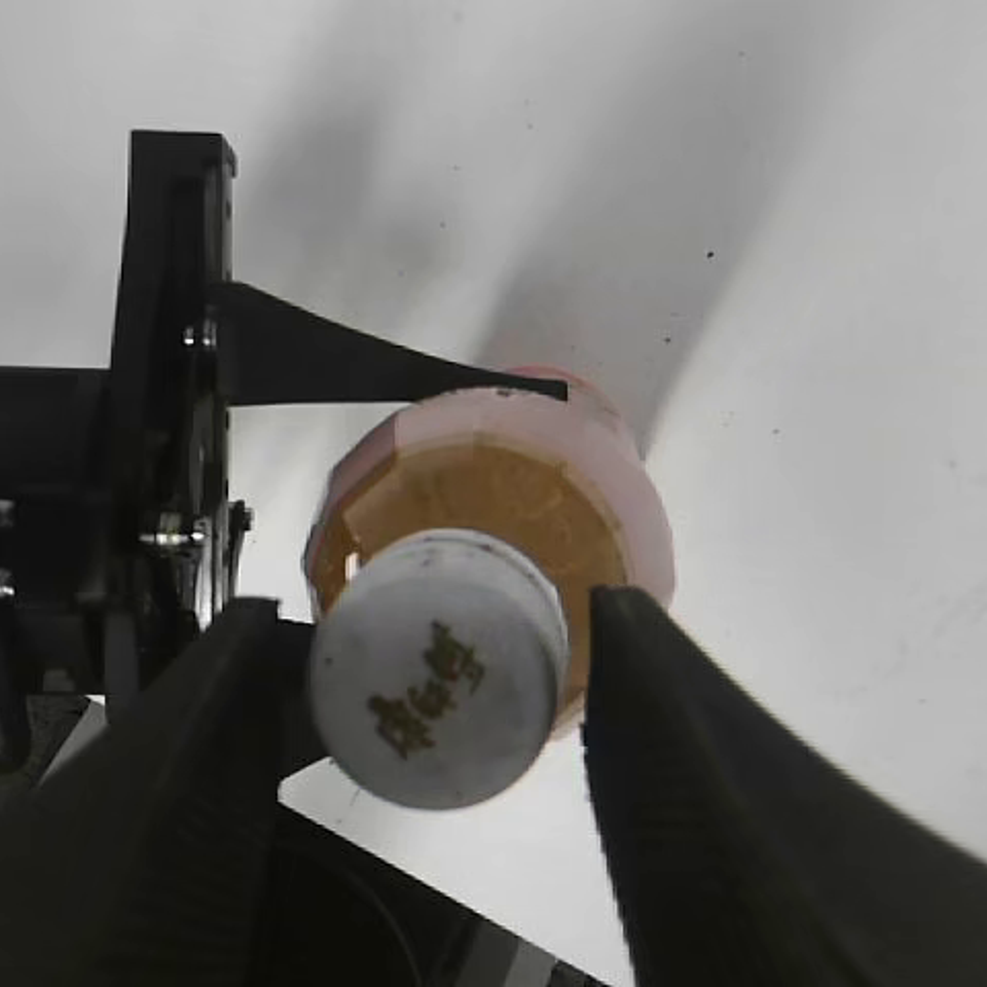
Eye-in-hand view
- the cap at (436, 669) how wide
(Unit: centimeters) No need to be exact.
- 3 cm
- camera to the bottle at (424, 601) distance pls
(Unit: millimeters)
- 115 mm
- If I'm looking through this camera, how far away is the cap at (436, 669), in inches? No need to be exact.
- 5 in
